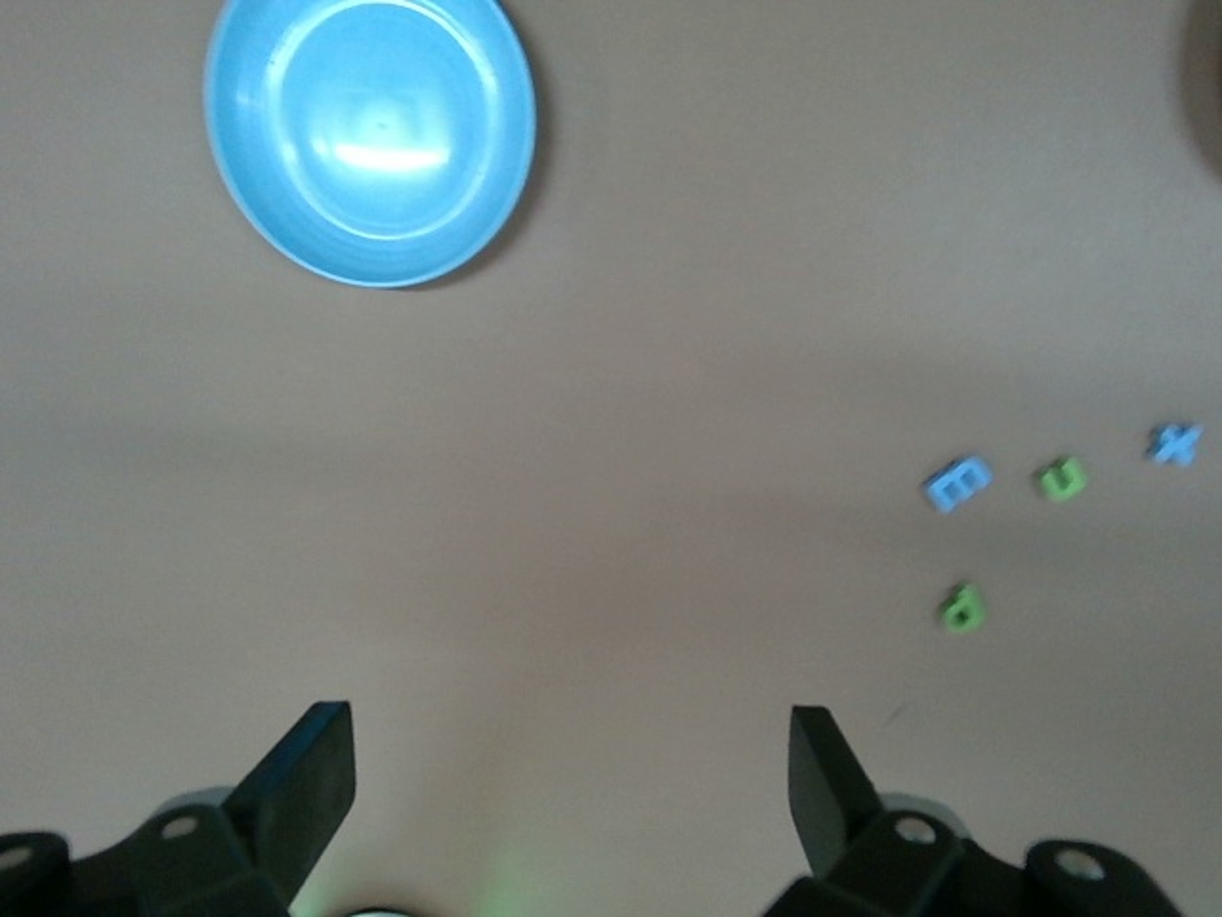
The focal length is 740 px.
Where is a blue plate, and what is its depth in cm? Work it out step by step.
Pixel: (371, 123)
Endpoints: (210, 143), (533, 143)
Size in pixels = 533 − 210 = 323 px
True size ≈ 19.7 cm
Distance = focal length × true size / size in pixels = 740 × 19.7 / 323 = 45.1 cm
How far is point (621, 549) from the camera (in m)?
0.531
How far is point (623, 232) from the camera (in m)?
0.475
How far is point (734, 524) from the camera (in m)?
0.522
